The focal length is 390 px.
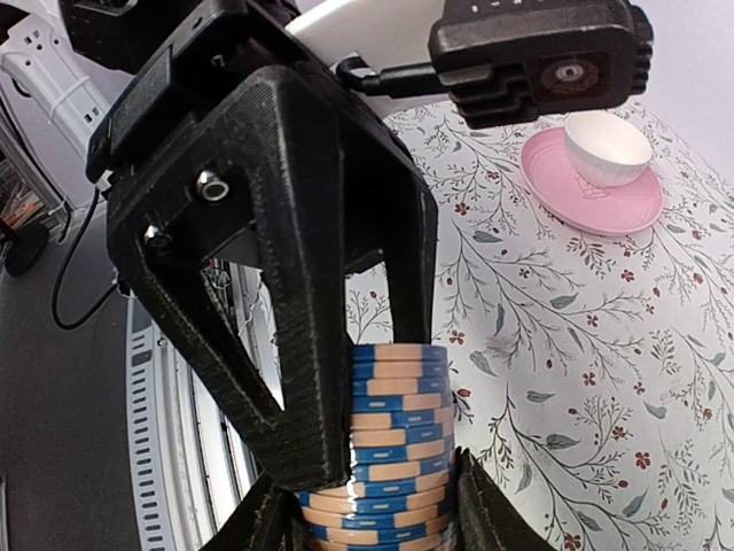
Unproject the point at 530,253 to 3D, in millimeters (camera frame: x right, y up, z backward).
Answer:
(174, 22, -397)

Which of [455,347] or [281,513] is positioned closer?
[281,513]

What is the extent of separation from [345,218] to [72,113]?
1.077 feet

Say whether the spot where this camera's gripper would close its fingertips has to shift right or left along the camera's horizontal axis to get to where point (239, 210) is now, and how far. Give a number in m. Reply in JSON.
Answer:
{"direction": "left", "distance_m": 0.030}

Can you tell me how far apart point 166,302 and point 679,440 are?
40.2cm

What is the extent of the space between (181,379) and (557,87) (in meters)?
0.392

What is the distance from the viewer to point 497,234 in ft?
1.368

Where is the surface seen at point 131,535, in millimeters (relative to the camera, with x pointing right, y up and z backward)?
(-223, -246, -262)

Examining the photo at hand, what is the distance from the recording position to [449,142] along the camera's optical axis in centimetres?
52.0

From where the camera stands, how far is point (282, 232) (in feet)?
0.214

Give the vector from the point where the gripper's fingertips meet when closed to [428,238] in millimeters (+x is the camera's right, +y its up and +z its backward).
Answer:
(17, 63, -28)

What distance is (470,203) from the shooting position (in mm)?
448

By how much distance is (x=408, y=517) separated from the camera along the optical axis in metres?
0.068

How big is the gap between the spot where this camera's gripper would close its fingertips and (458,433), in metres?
0.235

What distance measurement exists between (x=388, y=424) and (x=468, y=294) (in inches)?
12.57

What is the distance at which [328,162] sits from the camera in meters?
0.072

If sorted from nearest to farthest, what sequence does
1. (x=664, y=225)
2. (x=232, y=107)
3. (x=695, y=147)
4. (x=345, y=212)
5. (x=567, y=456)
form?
1. (x=232, y=107)
2. (x=345, y=212)
3. (x=567, y=456)
4. (x=664, y=225)
5. (x=695, y=147)

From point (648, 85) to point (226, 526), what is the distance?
79.1cm

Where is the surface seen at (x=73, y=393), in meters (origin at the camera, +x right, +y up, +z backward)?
(-0.347, -0.141, -0.355)

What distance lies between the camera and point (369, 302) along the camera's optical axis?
15.19 inches

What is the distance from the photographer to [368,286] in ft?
1.303

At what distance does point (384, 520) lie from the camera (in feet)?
0.216

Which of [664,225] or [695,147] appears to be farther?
[695,147]

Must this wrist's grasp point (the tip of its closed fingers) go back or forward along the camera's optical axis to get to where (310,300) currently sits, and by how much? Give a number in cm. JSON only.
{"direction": "back", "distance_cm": 2.8}

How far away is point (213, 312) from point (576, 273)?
1.266 feet

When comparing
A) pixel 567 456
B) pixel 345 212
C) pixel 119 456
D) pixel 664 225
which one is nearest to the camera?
pixel 345 212

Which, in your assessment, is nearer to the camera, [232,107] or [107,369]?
[232,107]
